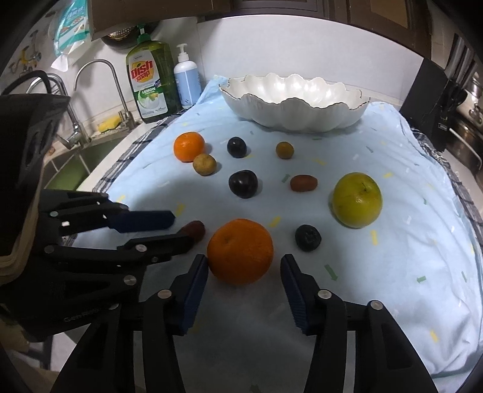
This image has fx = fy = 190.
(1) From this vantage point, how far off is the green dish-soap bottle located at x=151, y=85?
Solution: 33 cm, roughly.
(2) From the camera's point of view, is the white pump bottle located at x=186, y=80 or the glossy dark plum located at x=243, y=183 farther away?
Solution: It's the white pump bottle.
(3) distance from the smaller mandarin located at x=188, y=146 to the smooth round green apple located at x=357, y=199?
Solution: Looks like 20 cm.
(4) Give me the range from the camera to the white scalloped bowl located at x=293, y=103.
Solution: I'd say 20 cm.
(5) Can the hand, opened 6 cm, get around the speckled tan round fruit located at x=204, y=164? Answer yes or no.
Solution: Yes.
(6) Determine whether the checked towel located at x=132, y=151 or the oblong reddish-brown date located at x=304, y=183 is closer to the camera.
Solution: Pretty sure it's the oblong reddish-brown date.
